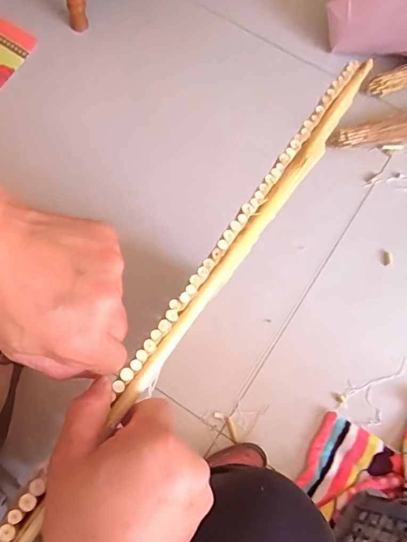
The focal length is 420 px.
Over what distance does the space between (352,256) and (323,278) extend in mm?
78

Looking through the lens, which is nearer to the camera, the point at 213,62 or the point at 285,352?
the point at 285,352

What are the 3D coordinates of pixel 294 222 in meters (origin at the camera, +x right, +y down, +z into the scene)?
(0.167, -0.082, 0.868)

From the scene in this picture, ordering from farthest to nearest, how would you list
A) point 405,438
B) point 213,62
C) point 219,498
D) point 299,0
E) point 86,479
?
1. point 299,0
2. point 213,62
3. point 405,438
4. point 219,498
5. point 86,479

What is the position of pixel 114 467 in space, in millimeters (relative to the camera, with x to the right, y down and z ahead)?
(-41, 92, 183)

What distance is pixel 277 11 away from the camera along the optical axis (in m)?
1.47

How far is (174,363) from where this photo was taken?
73.2 cm

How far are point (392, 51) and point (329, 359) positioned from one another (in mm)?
661

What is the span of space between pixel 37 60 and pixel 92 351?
982mm

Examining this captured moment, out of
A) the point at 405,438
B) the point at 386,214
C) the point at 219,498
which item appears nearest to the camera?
the point at 219,498

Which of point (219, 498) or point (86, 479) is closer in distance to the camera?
point (86, 479)

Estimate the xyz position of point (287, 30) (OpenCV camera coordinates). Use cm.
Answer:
(24.4, -73.4, 150.2)

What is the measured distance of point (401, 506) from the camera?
0.57 metres

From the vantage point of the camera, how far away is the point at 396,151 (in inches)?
38.50

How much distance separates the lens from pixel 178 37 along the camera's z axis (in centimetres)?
105.2

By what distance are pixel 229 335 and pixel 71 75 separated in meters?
0.70

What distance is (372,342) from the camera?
804mm

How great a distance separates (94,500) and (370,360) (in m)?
0.70

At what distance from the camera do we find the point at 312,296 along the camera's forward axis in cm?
83.1

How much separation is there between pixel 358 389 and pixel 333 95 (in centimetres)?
54.8

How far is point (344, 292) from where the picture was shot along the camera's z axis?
33.18 inches

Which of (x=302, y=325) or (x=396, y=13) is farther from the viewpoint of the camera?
(x=396, y=13)

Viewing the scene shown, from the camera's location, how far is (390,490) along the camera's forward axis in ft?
2.22
